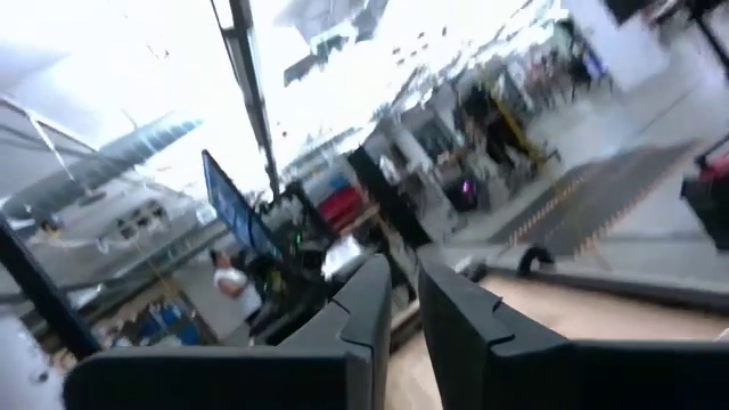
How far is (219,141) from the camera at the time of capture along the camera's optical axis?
4175 millimetres

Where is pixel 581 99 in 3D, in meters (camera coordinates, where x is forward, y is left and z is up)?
(4.192, -2.433, 1.229)

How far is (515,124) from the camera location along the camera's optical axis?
4266 millimetres

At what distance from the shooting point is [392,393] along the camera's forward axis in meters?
0.621

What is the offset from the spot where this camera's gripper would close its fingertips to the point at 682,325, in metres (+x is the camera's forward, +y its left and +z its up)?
(0.276, -0.320, -0.106)

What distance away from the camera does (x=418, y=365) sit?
0.653 meters

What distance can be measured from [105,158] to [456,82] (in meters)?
3.755

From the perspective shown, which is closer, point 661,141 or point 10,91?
point 10,91

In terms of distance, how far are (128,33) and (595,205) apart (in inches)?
148.48

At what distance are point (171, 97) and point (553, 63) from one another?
4.046 metres

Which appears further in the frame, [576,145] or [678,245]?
[576,145]

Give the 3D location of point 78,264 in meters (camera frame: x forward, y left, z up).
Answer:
(3.731, 2.971, -0.590)

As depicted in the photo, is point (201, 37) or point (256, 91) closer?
point (201, 37)

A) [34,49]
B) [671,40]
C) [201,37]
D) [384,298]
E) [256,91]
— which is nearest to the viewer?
[384,298]

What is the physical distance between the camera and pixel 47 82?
8.875ft

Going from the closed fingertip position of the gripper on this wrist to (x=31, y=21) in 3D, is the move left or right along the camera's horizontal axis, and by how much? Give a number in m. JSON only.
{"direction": "left", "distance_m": 2.130}

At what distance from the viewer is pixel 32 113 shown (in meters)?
2.819

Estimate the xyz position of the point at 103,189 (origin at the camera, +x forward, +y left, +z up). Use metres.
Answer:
(3.670, 2.667, 0.175)

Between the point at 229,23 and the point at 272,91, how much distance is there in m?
1.339

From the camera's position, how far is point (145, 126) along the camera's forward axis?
139.09 inches

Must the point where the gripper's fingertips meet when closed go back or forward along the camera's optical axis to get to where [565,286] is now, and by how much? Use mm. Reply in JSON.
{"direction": "forward", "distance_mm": 472}

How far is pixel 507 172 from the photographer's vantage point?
14.397 feet

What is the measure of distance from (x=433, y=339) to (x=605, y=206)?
3205mm

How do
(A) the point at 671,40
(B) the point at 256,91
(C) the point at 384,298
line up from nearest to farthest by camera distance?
(C) the point at 384,298
(B) the point at 256,91
(A) the point at 671,40

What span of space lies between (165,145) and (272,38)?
1.517m

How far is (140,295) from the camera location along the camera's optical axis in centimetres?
387.1

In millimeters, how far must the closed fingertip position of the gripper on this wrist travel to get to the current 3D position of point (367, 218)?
3973
